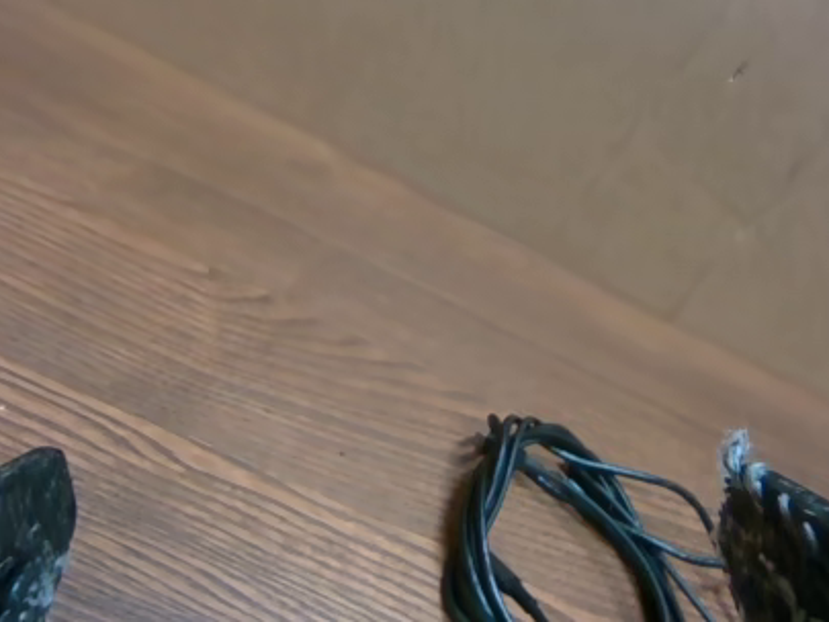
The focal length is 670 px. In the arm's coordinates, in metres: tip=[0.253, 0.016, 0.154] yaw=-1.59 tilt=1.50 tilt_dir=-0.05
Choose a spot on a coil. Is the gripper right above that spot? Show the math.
Coil: at (488, 520)
Spot straight below the gripper: below the picture
Gap right in the picture ≈ 0.119 m
Gap up in the picture ≈ 0.140 m
Picture right, in the arm's axes = (cos(yaw), sin(yaw)) = (cos(-1.59), sin(-1.59)) = (-0.019, -1.000)
Picture up, in the arm's axes = (-sin(yaw), cos(yaw)) = (1.000, -0.019)
Move = gap right × picture right + gap up × picture up = 0.119 × (-0.019, -1.000) + 0.140 × (1.000, -0.019) = (0.138, -0.122) m
New position = tip + move = (0.253, 0.016) + (0.138, -0.122) = (0.391, -0.106) m
Length of the move = √(0.138² + (-0.122)²) = 0.184 m
Lined up (within 0.02 m)? 0.184 ≥ 0.02, so no
